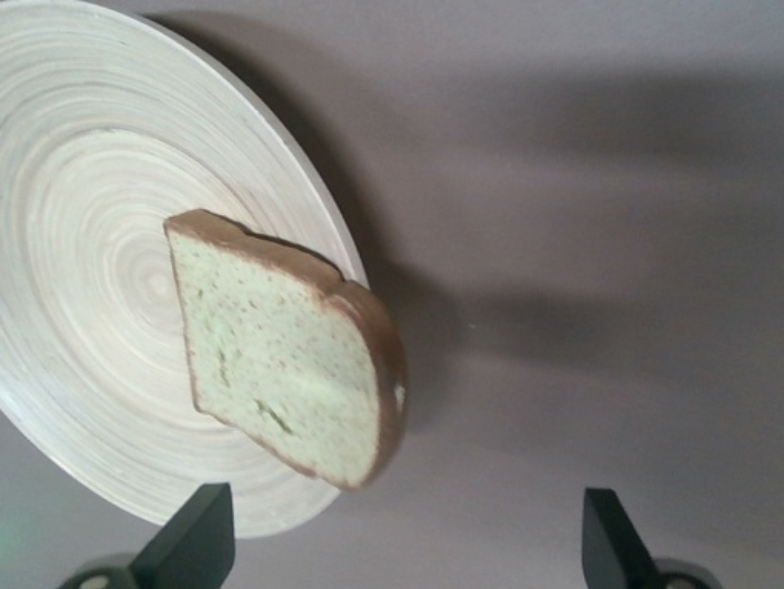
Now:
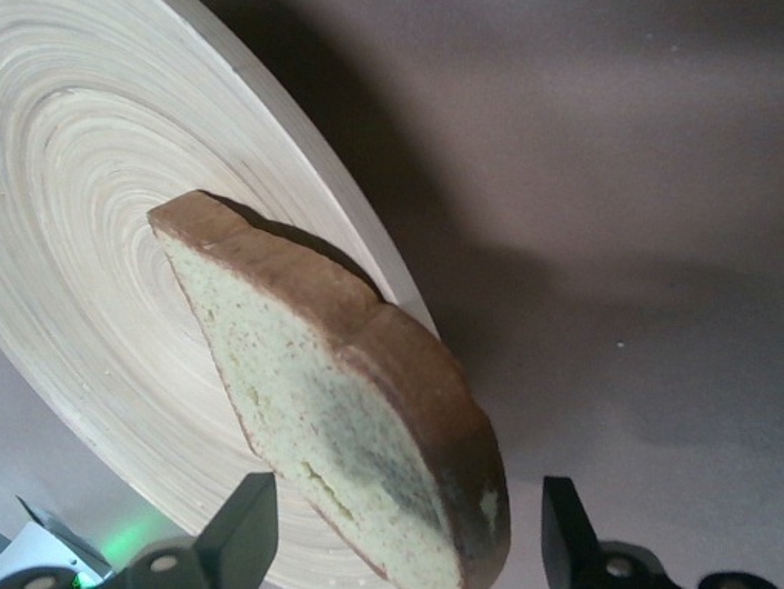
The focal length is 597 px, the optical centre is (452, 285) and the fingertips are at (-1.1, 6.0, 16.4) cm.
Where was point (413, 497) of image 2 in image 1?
[355, 391]
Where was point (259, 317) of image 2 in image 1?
[259, 287]
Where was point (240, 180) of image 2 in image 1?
[241, 205]
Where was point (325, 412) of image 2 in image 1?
[298, 347]
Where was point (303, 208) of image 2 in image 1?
[292, 224]
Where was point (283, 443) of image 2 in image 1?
[243, 388]
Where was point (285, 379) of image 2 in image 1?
[267, 330]
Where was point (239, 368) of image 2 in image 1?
[212, 335]
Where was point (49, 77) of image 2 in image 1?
[97, 119]
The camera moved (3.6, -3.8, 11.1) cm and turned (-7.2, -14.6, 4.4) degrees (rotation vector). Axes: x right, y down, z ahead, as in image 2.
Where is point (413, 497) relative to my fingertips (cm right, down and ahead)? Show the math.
Same point in image 1: (355, 391)
Lens distortion: small
Corrected for the turn = (355, 391) rotated by (7.2, 14.6, -4.4) degrees = (514, 315)
Shift in y = 315 - 497 = -182 px
Pixels from centre = 315 - 285 = 30 px
Depth = (focal length × move down - pixels from centre × move ahead) / shift = (597 × (-3.8) - 30 × 11.1) / (-182) = (-2268.6 - 333) / (-182) = -2601.6 / (-182) = 14.3 cm
Right of the camera = (x - centre x) × depth / focal length = (413 - 452) × 14.3 / 597 = -0.9 cm
Down from the camera = (y - centre y) × depth / focal length = (497 - 285) × 14.3 / 597 = 5.1 cm
From the fingertips = (right, down, depth) - fingertips = (-0.9, 5.1, 14.3) - (-1.1, 6.0, 16.4) = (0.2, -0.9, -2.1) cm
Is that point where the fingertips would close? maybe
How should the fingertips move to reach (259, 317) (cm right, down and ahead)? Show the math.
Same point in image 1: (259, 287)
Lens distortion: small
Corrected for the turn = (259, 287) rotated by (7.2, 14.6, -4.4) degrees = (415, 222)
Shift in x = 415 - 259 = 156 px
Pixels from centre = 415 - 452 = -37 px
Depth = (focal length × move right - pixels from centre × move ahead) / shift = (597 × 3.6 - (-37) × 11.1) / 156 = (2149.2 - (-410.7)) / 156 = 2559.9 / 156 = 16.4 cm
Right of the camera = (x - centre x) × depth / focal length = (259 - 452) × 16.4 / 597 = -5.3 cm
Down from the camera = (y - centre y) × depth / focal length = (317 - 285) × 16.4 / 597 = 0.9 cm
From the fingertips = (right, down, depth) - fingertips = (-5.3, 0.9, 16.4) - (-1.1, 6.0, 16.4) = (-4.2, -5.1, 0.0) cm
Is that point where the fingertips would close? no
